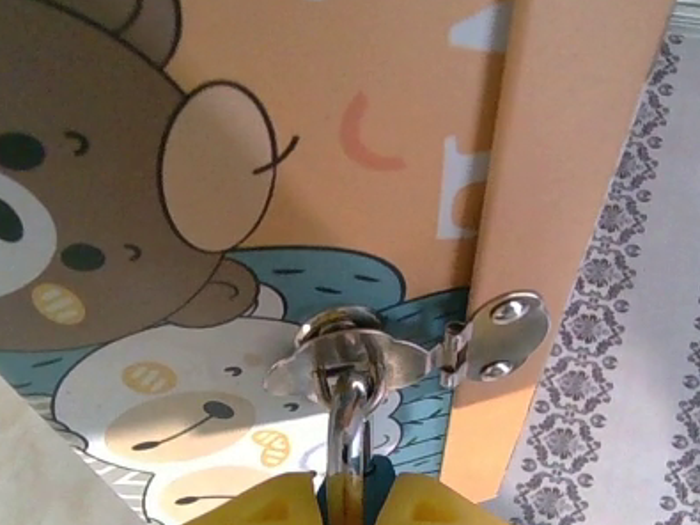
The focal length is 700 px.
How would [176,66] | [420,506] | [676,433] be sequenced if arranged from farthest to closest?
[676,433]
[420,506]
[176,66]

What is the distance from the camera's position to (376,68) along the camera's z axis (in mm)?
64

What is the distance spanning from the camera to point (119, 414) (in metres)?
0.101

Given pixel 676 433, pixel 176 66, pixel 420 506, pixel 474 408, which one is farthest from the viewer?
pixel 676 433

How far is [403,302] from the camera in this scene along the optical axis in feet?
0.294

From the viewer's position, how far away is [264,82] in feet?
0.207

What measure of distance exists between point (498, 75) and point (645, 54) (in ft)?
0.046

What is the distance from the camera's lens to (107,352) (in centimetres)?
8.9

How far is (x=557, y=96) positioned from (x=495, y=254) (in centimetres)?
2.2

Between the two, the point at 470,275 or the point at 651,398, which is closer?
the point at 470,275

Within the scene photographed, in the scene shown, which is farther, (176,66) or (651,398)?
(651,398)

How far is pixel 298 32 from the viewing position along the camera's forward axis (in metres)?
0.060

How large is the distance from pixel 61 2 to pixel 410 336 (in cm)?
6.0

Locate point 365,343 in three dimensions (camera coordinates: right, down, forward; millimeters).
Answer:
(2, 10, 91)

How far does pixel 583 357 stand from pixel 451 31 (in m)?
0.703

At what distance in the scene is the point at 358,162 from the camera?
7.2 centimetres

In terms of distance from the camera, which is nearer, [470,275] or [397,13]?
[397,13]

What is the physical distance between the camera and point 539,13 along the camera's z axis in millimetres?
61

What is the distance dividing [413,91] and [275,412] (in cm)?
6.0

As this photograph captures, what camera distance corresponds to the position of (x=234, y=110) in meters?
0.065

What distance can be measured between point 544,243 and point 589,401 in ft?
2.217

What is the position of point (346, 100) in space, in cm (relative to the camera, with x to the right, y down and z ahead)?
(0.0, -1.5, 6.6)

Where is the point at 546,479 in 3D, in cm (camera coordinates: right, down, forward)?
(19.7, 21.8, 70.1)
